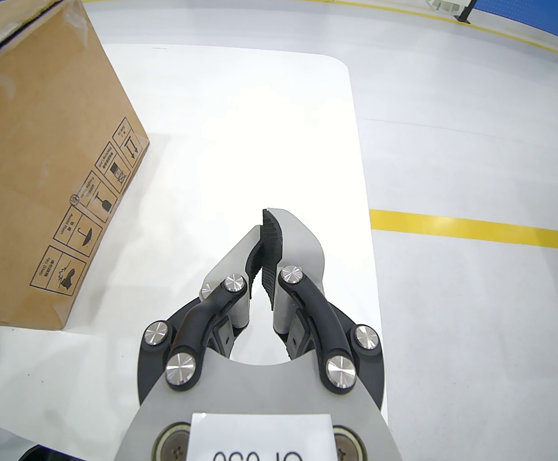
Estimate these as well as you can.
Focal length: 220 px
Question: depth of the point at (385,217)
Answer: About 1.024 meters from the camera.

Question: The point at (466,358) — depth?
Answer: 0.768 meters, roughly.

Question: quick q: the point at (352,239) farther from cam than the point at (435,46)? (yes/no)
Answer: No.

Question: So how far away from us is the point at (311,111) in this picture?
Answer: Around 0.327 meters.

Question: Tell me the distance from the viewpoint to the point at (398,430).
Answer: About 0.665 meters.

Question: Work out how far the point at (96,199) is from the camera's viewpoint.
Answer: About 0.210 meters from the camera.

